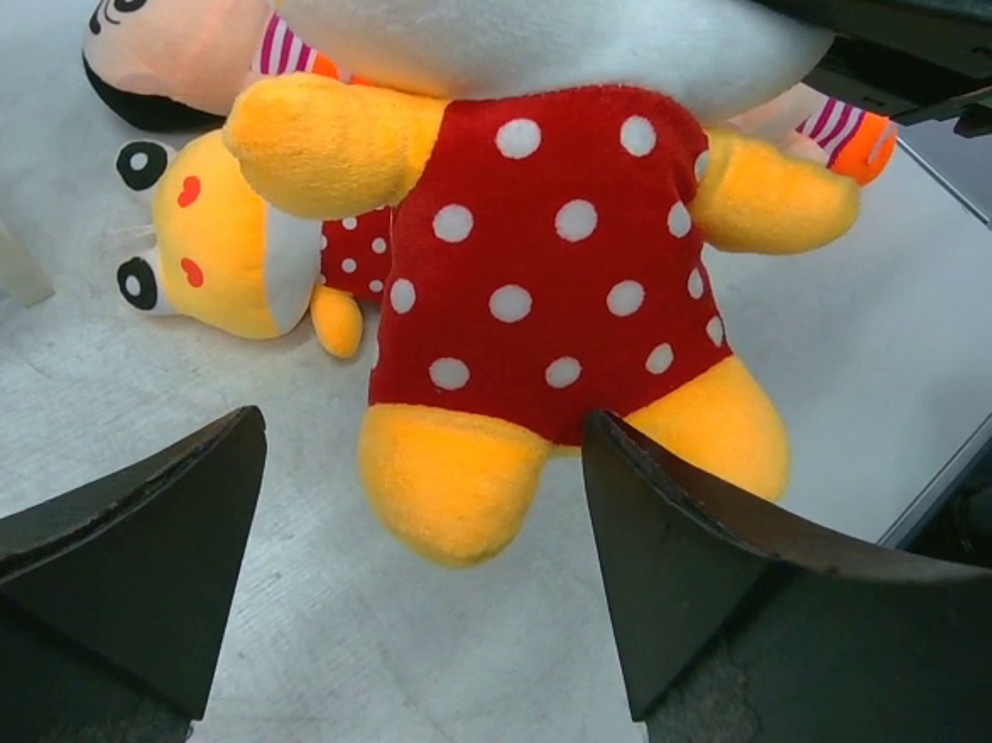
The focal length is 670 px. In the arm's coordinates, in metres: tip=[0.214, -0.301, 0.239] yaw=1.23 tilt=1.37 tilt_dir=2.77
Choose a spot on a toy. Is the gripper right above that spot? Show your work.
Toy: pixel (239, 265)
Spot straight below the gripper: (425, 421)
Gap right in the picture ≈ -0.076 m
Gap up in the picture ≈ 0.130 m
Picture right, in the arm's axes = (cos(yaw), sin(yaw)) = (cos(1.23), sin(1.23)) = (0.334, 0.942)
Picture up, in the arm's axes = (-sin(yaw), cos(yaw)) = (-0.942, 0.334)
Move = gap right · picture right + gap up · picture up = -0.076 · (0.334, 0.942) + 0.130 · (-0.942, 0.334) = (-0.148, -0.028) m
Goal = tip + move = (0.214, -0.301) + (-0.148, -0.028) = (0.066, -0.329) m
Length of the move = √((-0.148)² + (-0.028)²) = 0.151 m
Lined up (within 0.02 m)? 0.151 ≥ 0.02, so no
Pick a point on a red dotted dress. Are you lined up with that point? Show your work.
Red dotted dress: pixel (550, 296)
Spot straight below the gripper: (425, 421)
Gap right in the picture ≈ 0.021 m
Gap up in the picture ≈ 0.018 m
Picture right, in the arm's axes = (cos(yaw), sin(yaw)) = (cos(1.23), sin(1.23)) = (0.334, 0.942)
Picture up, in the arm's axes = (-sin(yaw), cos(yaw)) = (-0.942, 0.334)
Move = gap right · picture right + gap up · picture up = 0.021 · (0.334, 0.942) + 0.018 · (-0.942, 0.334) = (-0.010, 0.026) m
Goal = tip + move = (0.214, -0.301) + (-0.010, 0.026) = (0.204, -0.275) m
Length of the move = √((-0.010)² + 0.026²) = 0.028 m
Lined up (within 0.02 m)? 0.028 ≥ 0.02, so no
